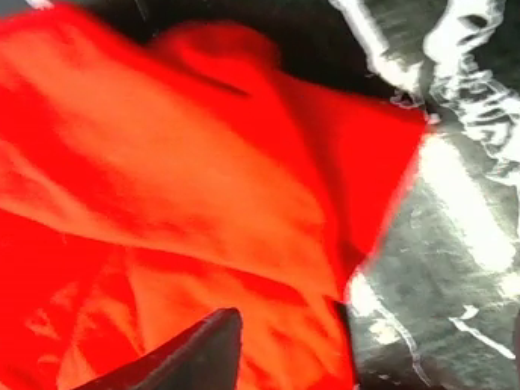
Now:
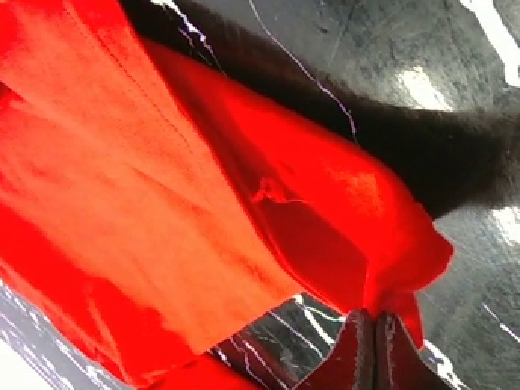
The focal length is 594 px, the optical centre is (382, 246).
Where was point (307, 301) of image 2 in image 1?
hidden
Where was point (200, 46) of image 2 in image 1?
hidden
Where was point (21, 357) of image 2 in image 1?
out of view
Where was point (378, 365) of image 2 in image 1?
on the gripper
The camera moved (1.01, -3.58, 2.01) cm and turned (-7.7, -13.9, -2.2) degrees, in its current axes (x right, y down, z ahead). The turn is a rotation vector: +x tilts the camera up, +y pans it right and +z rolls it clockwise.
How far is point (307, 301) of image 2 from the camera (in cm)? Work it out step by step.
In image 1: hidden, so can't triangulate
Depth by eye ≈ 26.7 cm
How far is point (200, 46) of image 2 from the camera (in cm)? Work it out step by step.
In image 1: hidden, so can't triangulate
Depth by eye ≈ 19.9 cm
